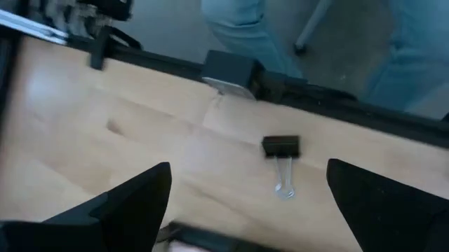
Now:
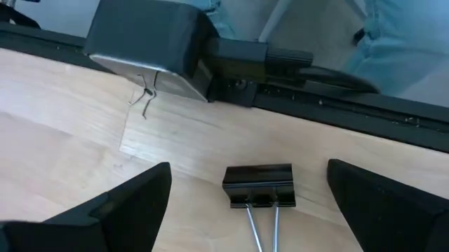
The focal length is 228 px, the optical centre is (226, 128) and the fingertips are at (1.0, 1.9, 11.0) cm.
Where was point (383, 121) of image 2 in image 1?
[354, 114]
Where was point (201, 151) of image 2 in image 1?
[249, 127]
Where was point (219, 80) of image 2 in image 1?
[262, 89]
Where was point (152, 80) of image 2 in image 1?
[228, 89]
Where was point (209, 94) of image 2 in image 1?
[257, 96]
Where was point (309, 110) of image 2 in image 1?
[312, 106]
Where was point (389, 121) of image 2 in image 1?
[357, 114]
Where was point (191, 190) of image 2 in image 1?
[241, 149]
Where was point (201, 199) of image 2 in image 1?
[247, 154]
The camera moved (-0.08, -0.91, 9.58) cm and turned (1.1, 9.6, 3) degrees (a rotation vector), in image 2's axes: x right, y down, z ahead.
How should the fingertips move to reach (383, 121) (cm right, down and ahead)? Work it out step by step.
Same point in image 1: (354, 114)
Lens distortion: small
With the camera's turn undone = (354, 114) rotated by (-1.1, -9.6, -3) degrees = (307, 114)
Parallax in x = 307 - 383 = -76 px
Pixels from centre = 307 - 226 = 81 px
Depth = (focal length * move right - pixels from centre * move ahead) / parallax = (228 * (-0.08) - 81 * 9.58) / (-76) = (-18.24 - 775.98) / (-76) = -794.22 / (-76) = 10.5 cm
Right of the camera = (x - centre x) * depth / focal length = (383 - 226) * 10.5 / 228 = 7.2 cm
Down from the camera = (y - centre y) * depth / focal length = (121 - 128) * 10.5 / 228 = -0.3 cm
From the fingertips = (right, down, depth) - fingertips = (7.2, -0.3, 10.5) - (1.0, 1.9, 11.0) = (6.2, -2.2, -0.5) cm
Would closing now pinch that exact spot? no
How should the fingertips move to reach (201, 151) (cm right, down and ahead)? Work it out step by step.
Same point in image 1: (249, 127)
Lens distortion: small
With the camera's turn undone = (249, 127) rotated by (-1.1, -9.6, -3) degrees = (211, 131)
Parallax in y = 131 - 151 = -20 px
Pixels from centre = 131 - 128 = 3 px
Depth = (focal length * move down - pixels from centre * move ahead) / parallax = (228 * (-0.91) - 3 * 9.58) / (-20) = (-207.48 - 28.74) / (-20) = -236.22 / (-20) = 11.8 cm
Right of the camera = (x - centre x) * depth / focal length = (201 - 226) * 11.8 / 228 = -1.3 cm
Down from the camera = (y - centre y) * depth / focal length = (151 - 128) * 11.8 / 228 = 1.2 cm
From the fingertips = (right, down, depth) - fingertips = (-1.3, 1.2, 11.8) - (1.0, 1.9, 11.0) = (-2.3, -0.7, 0.8) cm
Would closing now pinch that exact spot? maybe
